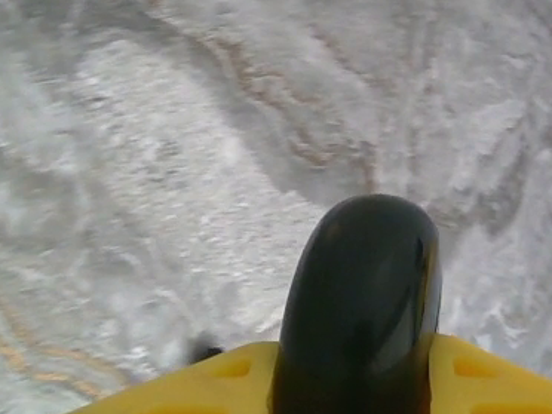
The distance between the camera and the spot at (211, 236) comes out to 21.5 cm.
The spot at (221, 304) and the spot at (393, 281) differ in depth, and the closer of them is the spot at (393, 281).
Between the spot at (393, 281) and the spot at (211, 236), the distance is 14.9 cm.
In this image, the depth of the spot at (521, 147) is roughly 46.5 cm.
